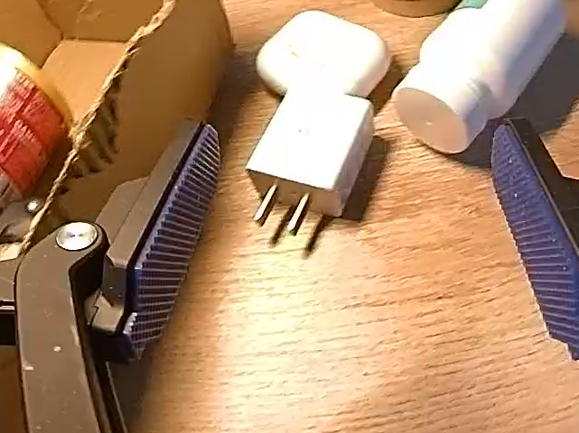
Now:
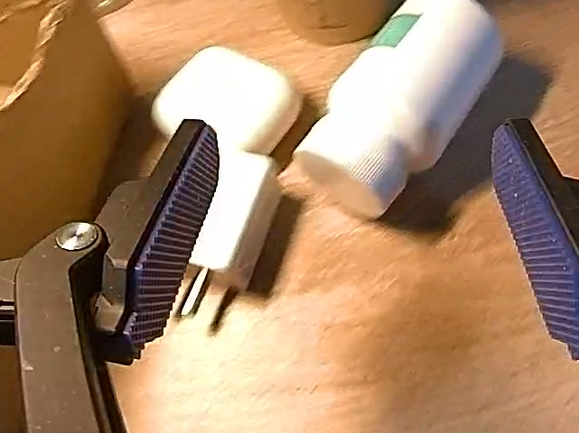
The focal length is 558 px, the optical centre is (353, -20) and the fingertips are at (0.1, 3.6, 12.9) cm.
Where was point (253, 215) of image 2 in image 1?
[352, 149]
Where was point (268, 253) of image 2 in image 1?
[361, 184]
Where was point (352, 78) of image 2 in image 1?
[444, 33]
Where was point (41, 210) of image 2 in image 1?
[157, 137]
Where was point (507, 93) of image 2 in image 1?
[565, 63]
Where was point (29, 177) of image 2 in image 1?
[147, 108]
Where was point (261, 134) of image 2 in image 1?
[360, 81]
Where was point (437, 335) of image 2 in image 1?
[509, 255]
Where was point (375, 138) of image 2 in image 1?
[465, 79]
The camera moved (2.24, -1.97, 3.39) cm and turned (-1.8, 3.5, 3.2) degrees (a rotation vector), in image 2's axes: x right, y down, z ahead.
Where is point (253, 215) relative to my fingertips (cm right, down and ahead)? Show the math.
Same point in image 1: (352, 149)
Lens distortion: too large to triangulate
Estimated depth ≈ 16.0 cm
Right of the camera ≈ -3.1 cm
Down from the camera ≈ 7.3 cm
From the fingertips = (right, down, depth) - fingertips = (-3.1, 7.3, 16.0) - (0.1, 3.6, 12.9) = (-3.2, 3.7, 3.1) cm
Between the fingers? no
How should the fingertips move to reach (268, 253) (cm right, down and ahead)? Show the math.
Same point in image 1: (361, 184)
Lens distortion: too large to triangulate
Estimated depth ≈ 16.7 cm
Right of the camera ≈ -2.8 cm
Down from the camera ≈ 9.0 cm
From the fingertips = (right, down, depth) - fingertips = (-2.8, 9.0, 16.7) - (0.1, 3.6, 12.9) = (-2.9, 5.4, 3.8) cm
Between the fingers? no
